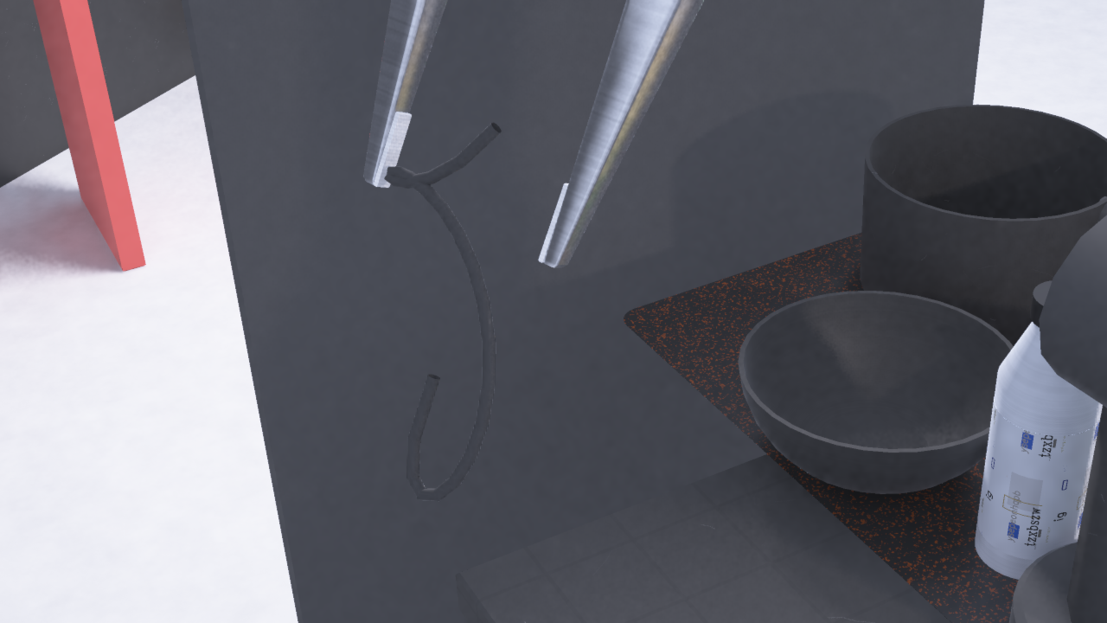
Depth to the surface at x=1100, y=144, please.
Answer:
From the lens, the surface at x=1100, y=144 is about 1.034 metres away.
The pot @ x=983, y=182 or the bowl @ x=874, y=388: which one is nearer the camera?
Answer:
In the depth comparison of the pot @ x=983, y=182 and the bowl @ x=874, y=388, the closer one is the bowl.
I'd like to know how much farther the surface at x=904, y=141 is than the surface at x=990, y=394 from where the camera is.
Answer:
The camera's distance to the surface at x=904, y=141 is greater than its distance to the surface at x=990, y=394 by 0.186 metres.
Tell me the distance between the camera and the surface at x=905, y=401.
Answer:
In this image, the depth of the surface at x=905, y=401 is roughly 0.936 metres.
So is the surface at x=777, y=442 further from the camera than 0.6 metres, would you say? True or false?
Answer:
true
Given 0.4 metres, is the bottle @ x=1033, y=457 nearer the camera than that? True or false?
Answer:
false
